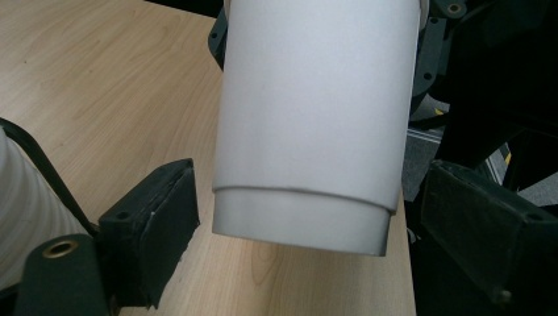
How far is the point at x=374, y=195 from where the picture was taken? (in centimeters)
9.0 cm

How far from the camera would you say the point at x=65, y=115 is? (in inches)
11.6 in

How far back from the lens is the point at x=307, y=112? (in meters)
0.087 m

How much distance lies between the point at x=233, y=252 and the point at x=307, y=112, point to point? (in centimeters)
18.4 cm

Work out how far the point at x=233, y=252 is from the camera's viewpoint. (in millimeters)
239 mm

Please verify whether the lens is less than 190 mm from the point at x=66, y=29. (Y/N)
N

